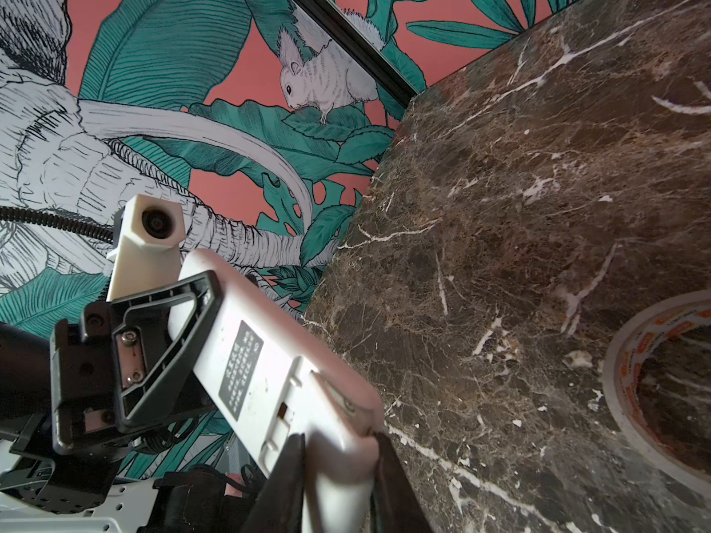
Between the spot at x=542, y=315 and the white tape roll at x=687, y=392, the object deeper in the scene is the spot at x=542, y=315.
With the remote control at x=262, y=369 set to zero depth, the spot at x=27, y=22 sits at thirty-three centimetres.
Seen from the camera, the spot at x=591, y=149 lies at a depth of twenty-eight centimetres.
